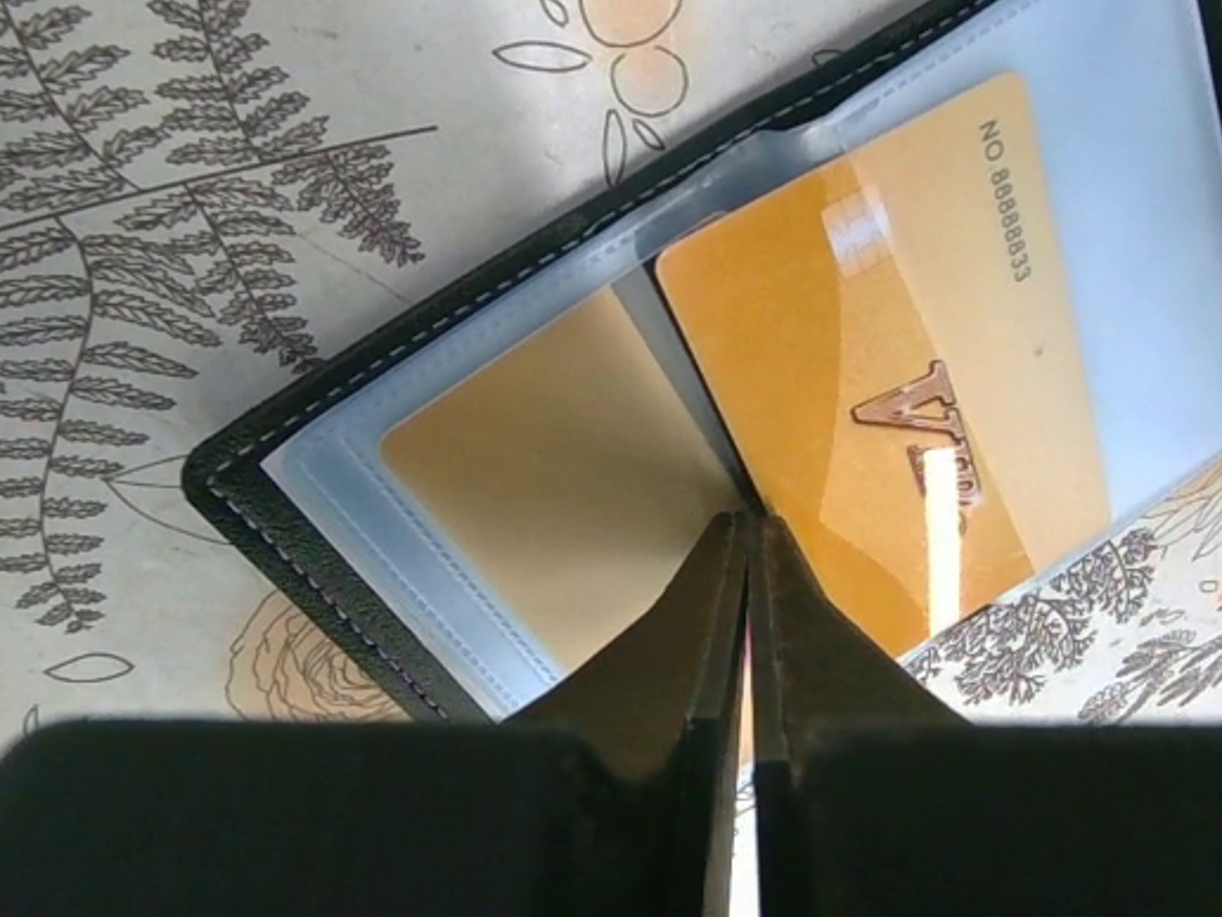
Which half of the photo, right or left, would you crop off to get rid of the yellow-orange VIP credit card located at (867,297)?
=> right
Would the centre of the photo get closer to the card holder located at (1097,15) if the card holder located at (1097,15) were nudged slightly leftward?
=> yes
